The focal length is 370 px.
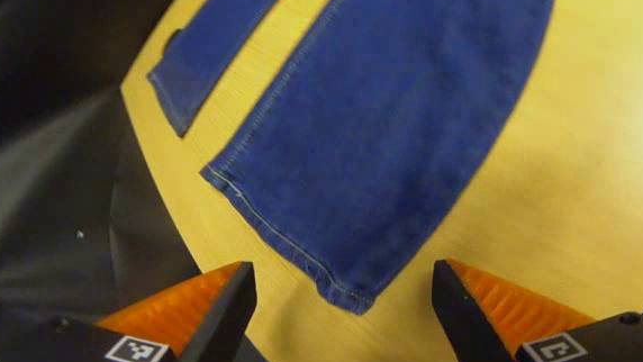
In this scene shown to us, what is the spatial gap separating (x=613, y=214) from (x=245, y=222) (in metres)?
0.257

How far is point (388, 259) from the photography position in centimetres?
21.2

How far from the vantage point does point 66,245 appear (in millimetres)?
467

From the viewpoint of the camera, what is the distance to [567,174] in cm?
15.7

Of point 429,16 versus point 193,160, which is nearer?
point 429,16

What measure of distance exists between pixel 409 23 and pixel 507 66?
88mm

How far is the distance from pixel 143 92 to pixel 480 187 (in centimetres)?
49.4

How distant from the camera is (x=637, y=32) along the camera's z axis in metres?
0.131

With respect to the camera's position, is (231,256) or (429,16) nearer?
(429,16)

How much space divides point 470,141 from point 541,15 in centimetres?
10.4

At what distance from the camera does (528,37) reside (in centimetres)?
17.6

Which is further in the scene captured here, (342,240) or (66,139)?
(66,139)

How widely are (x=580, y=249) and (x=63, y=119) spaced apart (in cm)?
67.5

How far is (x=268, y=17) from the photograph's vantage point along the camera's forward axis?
341 millimetres

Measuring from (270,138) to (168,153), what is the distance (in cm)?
16.9

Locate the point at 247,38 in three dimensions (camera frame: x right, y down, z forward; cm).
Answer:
(-8.2, -17.0, 35.3)

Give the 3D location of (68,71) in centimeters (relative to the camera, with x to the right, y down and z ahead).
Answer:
(-41.4, -16.9, 44.9)

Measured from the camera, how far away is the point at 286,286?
252 millimetres

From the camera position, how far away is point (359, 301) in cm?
21.6

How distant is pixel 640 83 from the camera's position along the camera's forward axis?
132 mm

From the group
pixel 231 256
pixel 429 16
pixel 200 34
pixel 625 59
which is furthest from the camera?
pixel 200 34

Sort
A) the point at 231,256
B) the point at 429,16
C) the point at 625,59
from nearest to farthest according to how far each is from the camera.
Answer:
1. the point at 625,59
2. the point at 429,16
3. the point at 231,256

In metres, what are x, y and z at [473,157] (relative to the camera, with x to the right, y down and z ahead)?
(0.086, -0.012, 0.191)
